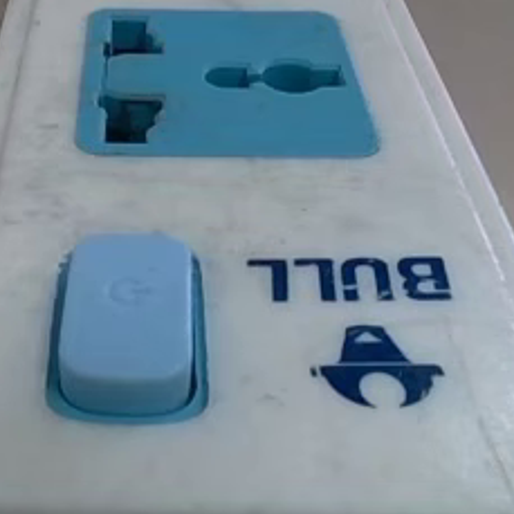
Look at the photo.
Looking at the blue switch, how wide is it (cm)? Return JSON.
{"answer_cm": 1.3}

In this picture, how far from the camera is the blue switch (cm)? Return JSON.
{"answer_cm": 7.1}

